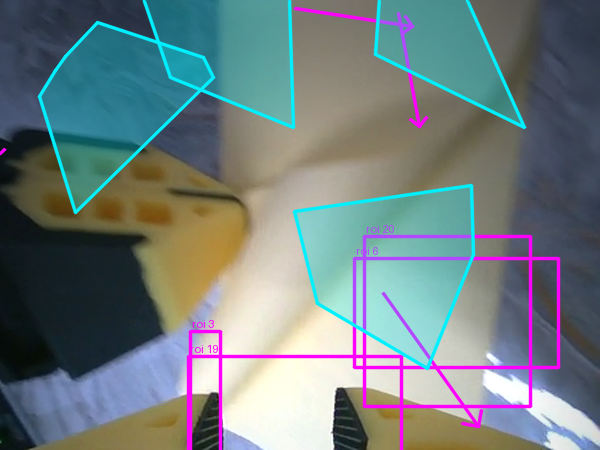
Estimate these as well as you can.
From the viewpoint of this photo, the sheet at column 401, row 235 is 12 centimeters away.
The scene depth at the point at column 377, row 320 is 13 centimeters.
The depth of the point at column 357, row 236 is 13 centimeters.
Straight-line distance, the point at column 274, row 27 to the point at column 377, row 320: 8 centimeters.
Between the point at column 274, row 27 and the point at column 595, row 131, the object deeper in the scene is the point at column 274, row 27.
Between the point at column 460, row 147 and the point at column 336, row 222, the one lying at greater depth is the point at column 336, row 222.
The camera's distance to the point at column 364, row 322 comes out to 13 centimeters.
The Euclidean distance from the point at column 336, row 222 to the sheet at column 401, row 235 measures 2 centimeters.
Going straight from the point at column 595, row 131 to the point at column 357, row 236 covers 6 centimeters.
